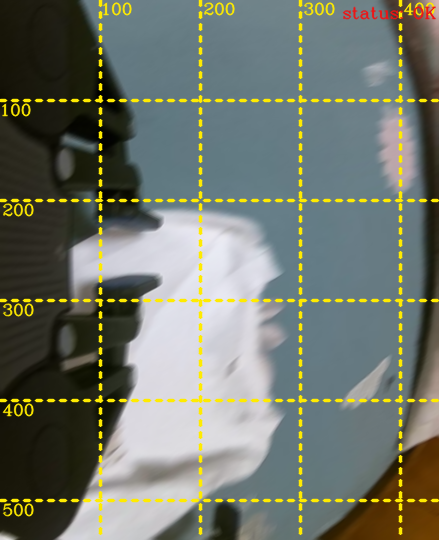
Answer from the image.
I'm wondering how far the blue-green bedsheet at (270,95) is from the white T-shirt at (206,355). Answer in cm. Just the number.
25.1

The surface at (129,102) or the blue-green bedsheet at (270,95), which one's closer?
surface at (129,102)

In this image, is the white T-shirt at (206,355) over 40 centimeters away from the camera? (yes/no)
no

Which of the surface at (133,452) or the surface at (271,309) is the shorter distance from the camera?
surface at (133,452)

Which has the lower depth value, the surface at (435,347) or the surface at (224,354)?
surface at (224,354)

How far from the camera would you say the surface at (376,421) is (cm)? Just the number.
51.1

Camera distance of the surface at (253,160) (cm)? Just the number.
25.5

